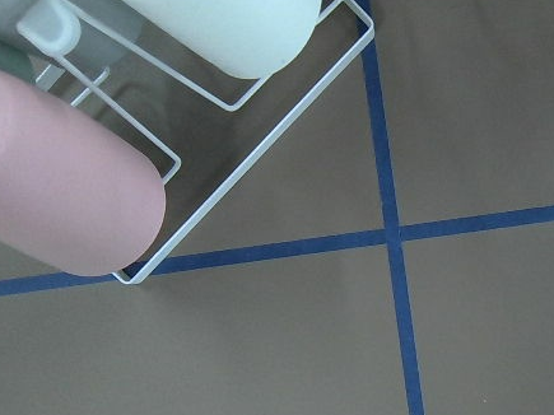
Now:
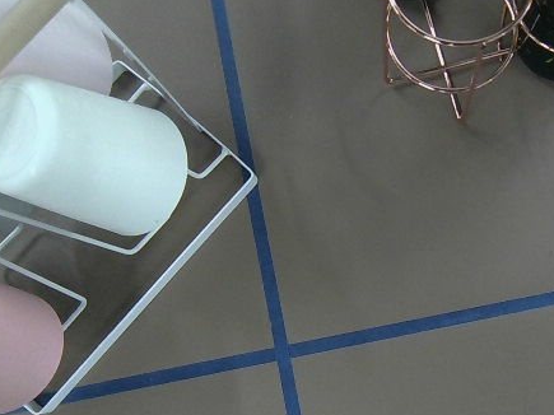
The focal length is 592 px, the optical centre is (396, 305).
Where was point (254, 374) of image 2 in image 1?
[360, 257]
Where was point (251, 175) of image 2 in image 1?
[369, 26]
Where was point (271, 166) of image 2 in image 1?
[391, 17]
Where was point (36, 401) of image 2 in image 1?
[124, 271]
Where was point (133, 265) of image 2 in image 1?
[230, 125]
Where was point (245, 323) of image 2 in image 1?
[353, 200]
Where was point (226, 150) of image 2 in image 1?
out of view
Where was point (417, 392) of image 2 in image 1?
[538, 288]
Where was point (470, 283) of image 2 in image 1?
out of view
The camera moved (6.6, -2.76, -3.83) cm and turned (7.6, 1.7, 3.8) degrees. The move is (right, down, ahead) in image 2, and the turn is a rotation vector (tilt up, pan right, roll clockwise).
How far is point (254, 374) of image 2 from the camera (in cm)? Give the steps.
Same point in image 1: (360, 257)
Lens distortion: small
Corrected for the turn = (360, 257) rotated by (-7.6, -1.7, -3.8) degrees = (342, 339)
Shift in x = 342 - 254 = 88 px
Pixels from centre = 342 - 396 = -54 px
Depth = (focal length · move right - pixels from centre · move ahead) / shift = (592 · 6.6 - (-54) · (-3.83)) / 88 = (3907.2 - 206.82) / 88 = 3700.38 / 88 = 42.0 cm
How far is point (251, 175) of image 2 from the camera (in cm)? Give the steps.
Same point in image 1: (369, 26)
Lens distortion: small
Corrected for the turn = (369, 26) rotated by (-7.6, -1.7, -3.8) degrees = (338, 119)
Shift in x = 338 - 251 = 87 px
Pixels from centre = 338 - 396 = -58 px
Depth = (focal length · move right - pixels from centre · move ahead) / shift = (592 · 6.6 - (-58) · (-3.83)) / 87 = (3907.2 - 222.14) / 87 = 3685.06 / 87 = 42.4 cm
